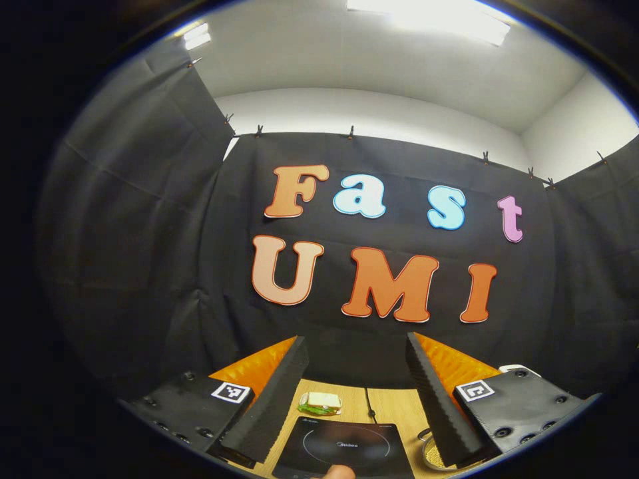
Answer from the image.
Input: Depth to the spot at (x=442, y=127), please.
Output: 174.5 cm
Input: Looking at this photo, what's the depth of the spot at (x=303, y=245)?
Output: 89.8 cm
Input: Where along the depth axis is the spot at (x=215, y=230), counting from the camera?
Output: 96.5 cm
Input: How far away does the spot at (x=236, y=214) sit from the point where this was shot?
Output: 101.9 cm
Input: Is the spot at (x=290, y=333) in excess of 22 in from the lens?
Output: yes
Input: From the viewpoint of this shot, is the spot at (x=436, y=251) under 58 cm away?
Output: no
